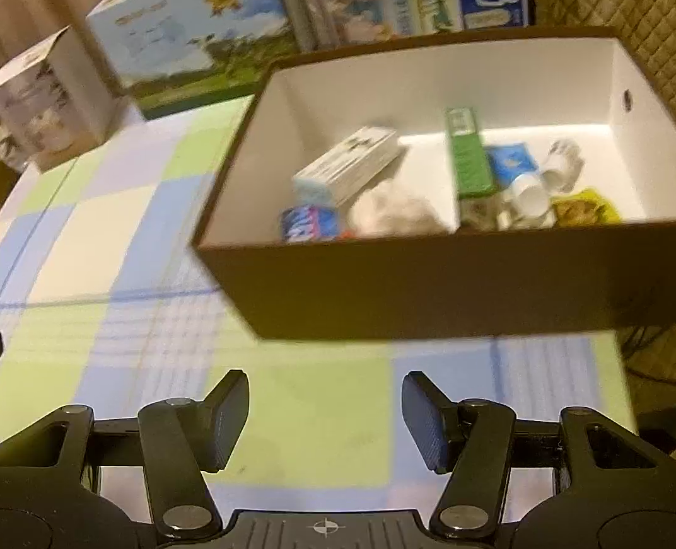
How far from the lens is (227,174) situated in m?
0.343

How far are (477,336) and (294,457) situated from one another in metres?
0.155

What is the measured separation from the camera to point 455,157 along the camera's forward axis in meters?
0.368

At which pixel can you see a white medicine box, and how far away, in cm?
[349,164], 40.3 cm

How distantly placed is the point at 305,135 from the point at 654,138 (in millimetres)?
352

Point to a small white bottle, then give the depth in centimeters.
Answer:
(563, 161), 38.1 centimeters

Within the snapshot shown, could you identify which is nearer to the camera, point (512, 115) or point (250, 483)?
point (250, 483)

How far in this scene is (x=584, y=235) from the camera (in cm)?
22.9

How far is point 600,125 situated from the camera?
0.426m

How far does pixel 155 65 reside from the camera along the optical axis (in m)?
0.589

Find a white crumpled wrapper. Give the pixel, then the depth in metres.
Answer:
(393,214), 0.336 metres

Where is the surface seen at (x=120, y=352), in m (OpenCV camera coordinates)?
(-0.204, 0.074, 0.408)

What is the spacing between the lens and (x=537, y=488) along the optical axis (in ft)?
0.750

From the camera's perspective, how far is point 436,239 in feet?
0.811

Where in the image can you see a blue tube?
(512,167)

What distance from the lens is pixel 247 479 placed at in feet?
1.006

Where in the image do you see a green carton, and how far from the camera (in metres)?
(468, 161), 0.363 metres

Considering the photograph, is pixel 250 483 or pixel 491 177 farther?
pixel 491 177

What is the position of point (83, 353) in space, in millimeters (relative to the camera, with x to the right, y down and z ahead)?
(-251, 80, 416)

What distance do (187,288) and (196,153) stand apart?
223 mm

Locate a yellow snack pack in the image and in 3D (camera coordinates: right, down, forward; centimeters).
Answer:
(585,208), at (21.0, -5.5, 36.0)

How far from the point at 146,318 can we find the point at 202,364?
89 millimetres

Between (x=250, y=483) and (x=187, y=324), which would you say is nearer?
(x=250, y=483)
